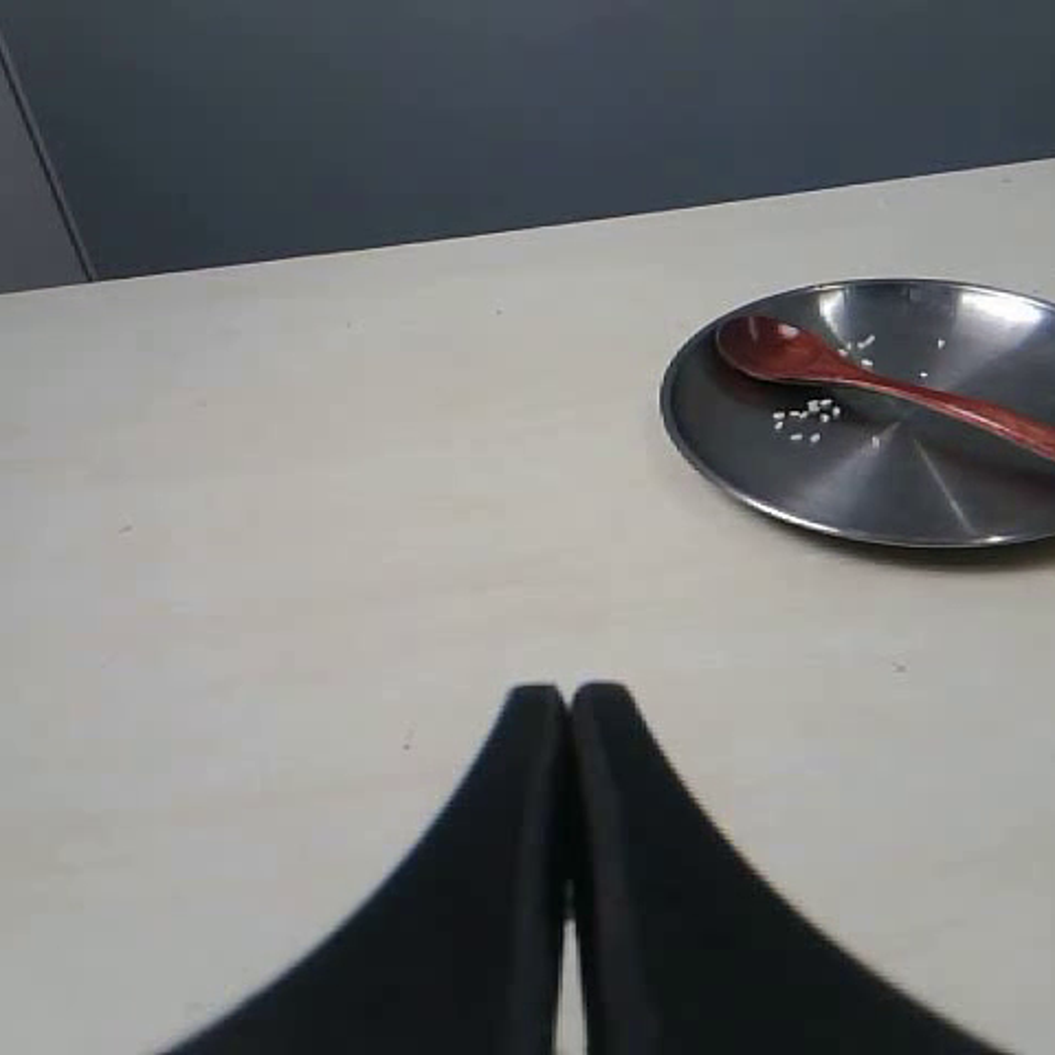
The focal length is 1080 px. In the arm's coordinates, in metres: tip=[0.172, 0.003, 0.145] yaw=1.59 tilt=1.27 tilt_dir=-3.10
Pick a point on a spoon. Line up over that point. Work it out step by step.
Spoon: pixel (761, 346)
Spot straight below the gripper: below the image
Offset right in the image ~ 0.083 m
Offset up in the image ~ 0.358 m
Image right, in the arm's axes = (cos(yaw), sin(yaw)) = (cos(1.59), sin(1.59)) = (-0.019, 1.000)
Image up, in the arm's axes = (-sin(yaw), cos(yaw)) = (-1.000, -0.019)
Move = offset right * image right + offset up * image up = 0.083 * (-0.019, 1.000) + 0.358 * (-1.000, -0.019) = (-0.360, 0.076) m
New position = tip + move = (0.172, 0.003) + (-0.360, 0.076) = (-0.188, 0.079) m
Distance to move = sqrt((-0.360)**2 + 0.076**2) = 0.368 m
Lined up to begin with (within 0.02 m)? 0.368 >= 0.02, so no
